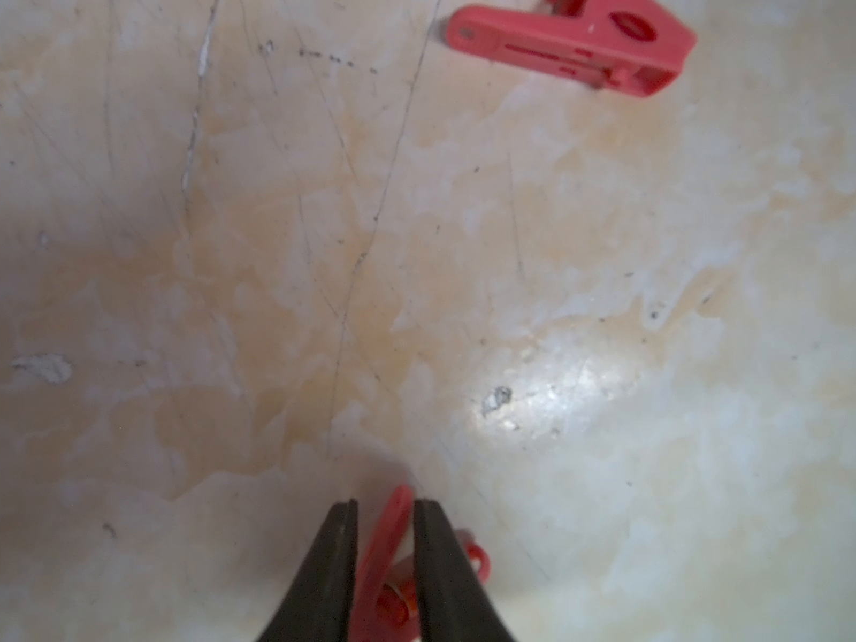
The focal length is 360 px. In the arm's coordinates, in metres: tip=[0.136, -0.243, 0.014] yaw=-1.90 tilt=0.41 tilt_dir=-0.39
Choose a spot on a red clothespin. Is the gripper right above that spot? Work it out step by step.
Red clothespin: at (386, 534)
Where the gripper would land: (381, 510)
Error right in the image ≈ 0.001 m
Error up in the image ≈ -0.006 m
Image right, in the arm's axes = (cos(yaw), sin(yaw)) = (cos(-1.90), sin(-1.90)) = (-0.323, -0.946)
Image up, in the arm's axes = (-sin(yaw), cos(yaw)) = (0.946, -0.323)
Move = error right × image right + error up × image up = 0.001 × (-0.323, -0.946) + (-0.006) × (0.946, -0.323) = (-0.006, 0.001) m
Target = tip + move = (0.136, -0.243) + (-0.006, 0.001) = (0.130, -0.242) m
Length of the move = √((-0.006)² + 0.001²) = 0.006 m
Lined up (within 0.02 m)? 0.006 < 0.02, so yes
